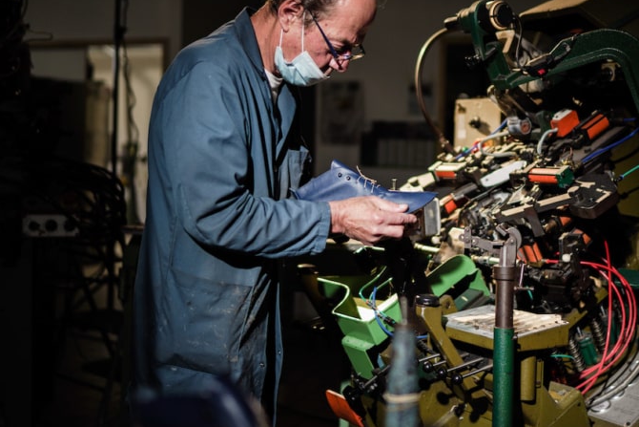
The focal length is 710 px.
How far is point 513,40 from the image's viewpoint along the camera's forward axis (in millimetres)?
1979

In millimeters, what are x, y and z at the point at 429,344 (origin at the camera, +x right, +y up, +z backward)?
(263, -311, -1698)

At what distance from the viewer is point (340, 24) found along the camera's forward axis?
1594 mm

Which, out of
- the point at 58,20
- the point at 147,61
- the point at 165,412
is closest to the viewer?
the point at 165,412

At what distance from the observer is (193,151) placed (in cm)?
141

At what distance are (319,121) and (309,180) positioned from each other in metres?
3.37

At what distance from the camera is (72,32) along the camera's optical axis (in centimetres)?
613

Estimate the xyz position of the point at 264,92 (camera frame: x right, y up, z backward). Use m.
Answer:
(-0.13, 0.28, -1.62)

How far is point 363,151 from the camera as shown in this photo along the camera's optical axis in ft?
16.8

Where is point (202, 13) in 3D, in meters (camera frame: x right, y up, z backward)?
(-0.95, 1.62, -5.74)

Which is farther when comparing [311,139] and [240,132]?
[311,139]

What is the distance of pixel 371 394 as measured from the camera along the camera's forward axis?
1749mm

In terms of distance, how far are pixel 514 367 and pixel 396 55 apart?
3643 millimetres

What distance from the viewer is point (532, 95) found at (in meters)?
2.13

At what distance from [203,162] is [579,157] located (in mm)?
1073

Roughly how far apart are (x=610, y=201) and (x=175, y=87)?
3.64 feet

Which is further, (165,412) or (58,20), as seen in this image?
(58,20)

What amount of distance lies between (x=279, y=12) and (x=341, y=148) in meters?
3.58

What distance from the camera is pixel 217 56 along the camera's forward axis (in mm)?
1496

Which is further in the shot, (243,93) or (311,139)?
(311,139)

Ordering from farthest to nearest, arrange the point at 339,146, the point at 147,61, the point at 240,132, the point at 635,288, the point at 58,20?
the point at 147,61 → the point at 58,20 → the point at 339,146 → the point at 635,288 → the point at 240,132

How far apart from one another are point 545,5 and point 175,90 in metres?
1.18

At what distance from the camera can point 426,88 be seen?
4.89 m
